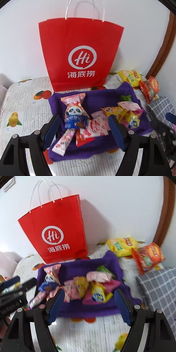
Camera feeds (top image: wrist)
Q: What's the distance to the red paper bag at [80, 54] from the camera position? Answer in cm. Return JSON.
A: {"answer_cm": 22.2}
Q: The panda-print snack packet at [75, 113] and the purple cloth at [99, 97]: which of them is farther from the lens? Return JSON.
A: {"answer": "purple cloth"}
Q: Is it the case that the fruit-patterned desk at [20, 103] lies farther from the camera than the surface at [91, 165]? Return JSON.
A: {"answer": true}
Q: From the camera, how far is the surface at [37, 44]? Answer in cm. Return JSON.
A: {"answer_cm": 25.7}
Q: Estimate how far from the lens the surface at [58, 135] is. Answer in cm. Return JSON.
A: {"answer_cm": 19.4}
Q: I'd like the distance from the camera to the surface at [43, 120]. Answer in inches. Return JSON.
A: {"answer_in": 9.5}
